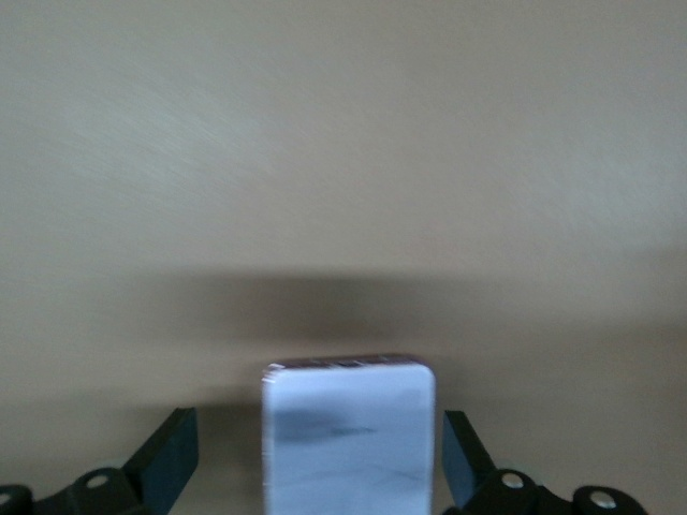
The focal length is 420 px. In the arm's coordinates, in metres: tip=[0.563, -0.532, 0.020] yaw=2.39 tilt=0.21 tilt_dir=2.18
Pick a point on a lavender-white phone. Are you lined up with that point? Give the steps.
Lavender-white phone: at (348, 438)
Going straight down, the gripper lands at: (320, 419)
Gap right in the picture ≈ 0.008 m
Gap up in the picture ≈ -0.003 m
Picture right, in the arm's axes = (cos(yaw), sin(yaw)) = (cos(2.39), sin(2.39)) = (-0.731, 0.683)
Picture up, in the arm's axes = (-sin(yaw), cos(yaw)) = (-0.683, -0.731)
Move = gap right × picture right + gap up × picture up = 0.008 × (-0.731, 0.683) + (-0.003) × (-0.683, -0.731) = (-0.004, 0.008) m
Target = tip + move = (0.563, -0.532) + (-0.004, 0.008) = (0.559, -0.524) m
Length of the move = √((-0.004)² + 0.008²) = 0.009 m
Lined up (within 0.02 m)? 0.009 < 0.02, so yes
